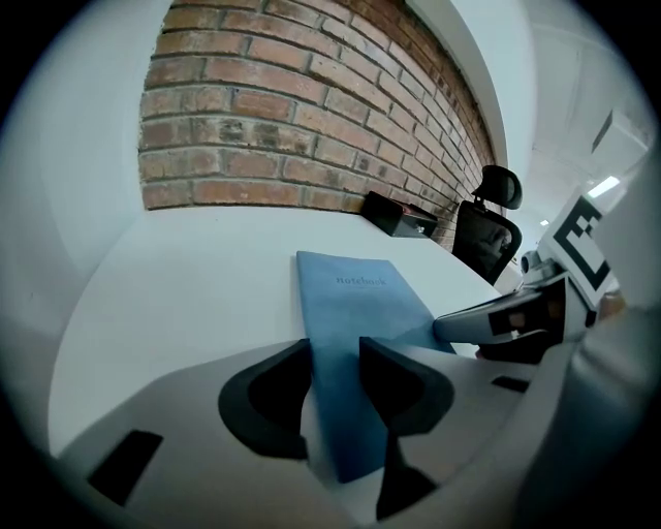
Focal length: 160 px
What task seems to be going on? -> Gripping or handling a blue notebook
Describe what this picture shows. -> A gripper with black fingers is over a blue notebook on a white table, with a second gripper-like device at the right, and a dark box, a black office chair and a brick wall behind.
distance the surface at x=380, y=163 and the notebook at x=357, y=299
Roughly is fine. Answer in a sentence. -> Measured in 3D, the distance from the surface at x=380, y=163 to the notebook at x=357, y=299 is 17 in.
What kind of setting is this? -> It is an indoor space with a white tabletop next to a brick wall.
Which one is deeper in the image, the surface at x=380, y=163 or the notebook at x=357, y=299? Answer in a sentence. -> As for the notebook at x=357, y=299 and the surface at x=380, y=163, the farther away is the surface at x=380, y=163.
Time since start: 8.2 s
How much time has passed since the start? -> 8.2 seconds
